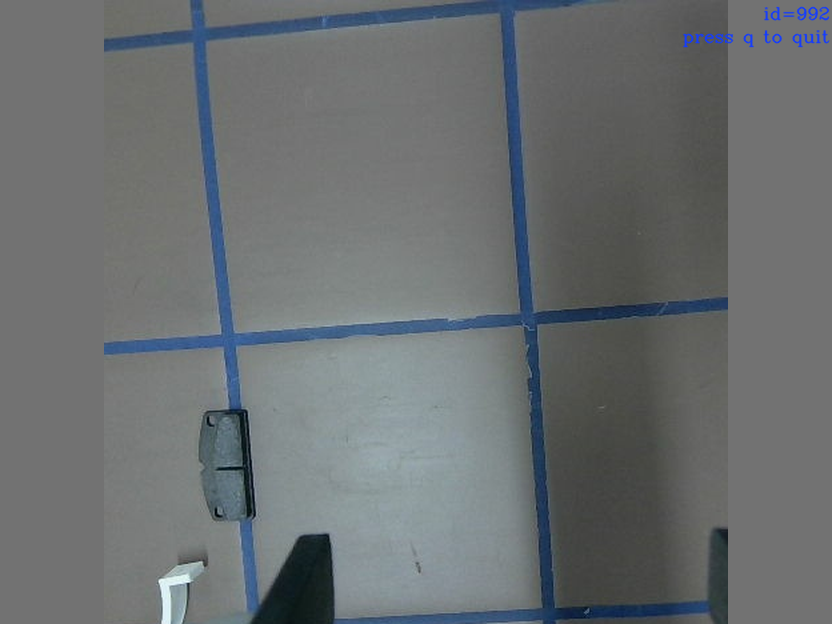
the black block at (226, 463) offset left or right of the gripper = left by 0.208 m
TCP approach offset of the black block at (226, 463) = 0.321 m
